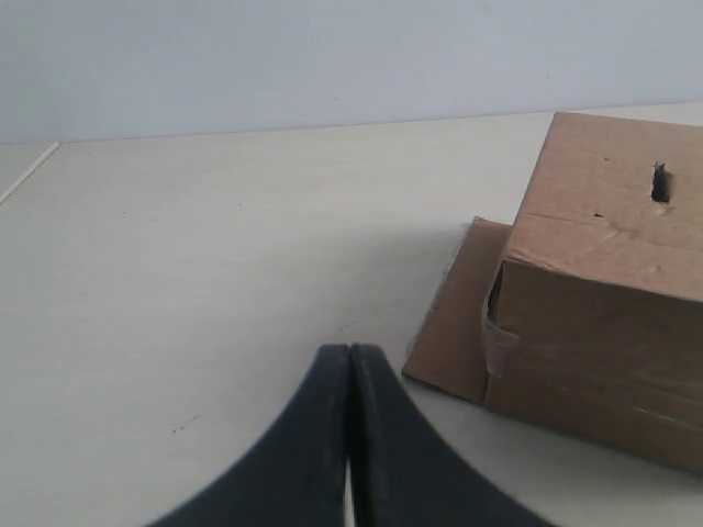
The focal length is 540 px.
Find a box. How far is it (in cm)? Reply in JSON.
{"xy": [599, 298], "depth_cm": 25.2}
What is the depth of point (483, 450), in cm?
30.0
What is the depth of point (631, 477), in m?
0.284
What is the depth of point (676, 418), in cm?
27.2
